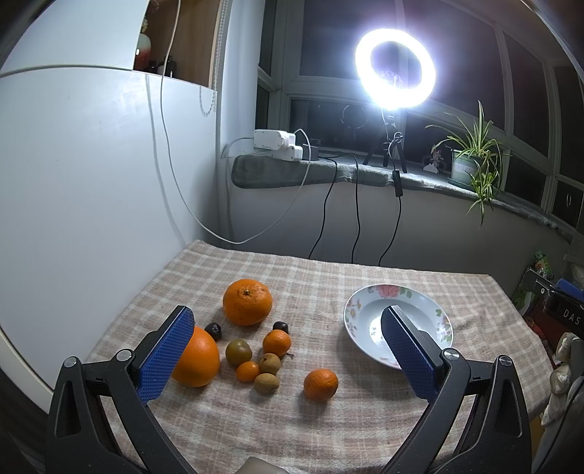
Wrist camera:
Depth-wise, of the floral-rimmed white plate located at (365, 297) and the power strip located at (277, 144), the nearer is the floral-rimmed white plate.
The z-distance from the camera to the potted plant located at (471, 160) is 468 mm.
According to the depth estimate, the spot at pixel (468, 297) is 362 mm from the camera.
